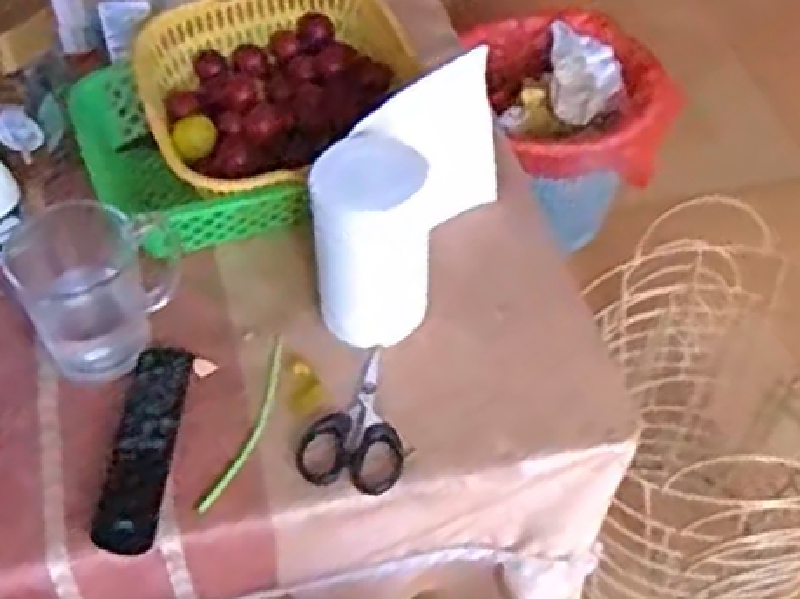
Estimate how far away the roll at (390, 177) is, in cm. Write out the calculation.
Edge pixels: (486, 47), (346, 344)
Physical span across the line of sight ≈ 22.2 cm
Span in the image = √((486 - 346)² + (344 - 47)²) = 328 px
Focal length ≈ 1070 px
Distance from the camera = focal length × physical span / span in the image = 1070 × 22.2 / 328 = 72.4 cm
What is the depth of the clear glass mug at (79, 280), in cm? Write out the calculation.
Edge pixels: (90, 199), (90, 382)
Physical span across the line of sight ≈ 12.2 cm
Span in the image = 382 - 199 = 183 px
Distance from the camera = focal length × physical span / span in the image = 1070 × 12.2 / 183 = 71.3 cm
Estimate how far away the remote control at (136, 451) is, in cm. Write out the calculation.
Edge pixels: (166, 347), (119, 555)
Physical span across the line of sight ≈ 13.4 cm
Span in the image = √((166 - 119)² + (555 - 347)²) = 213 px
Distance from the camera = focal length × physical span / span in the image = 1070 × 13.4 / 213 = 67.3 cm
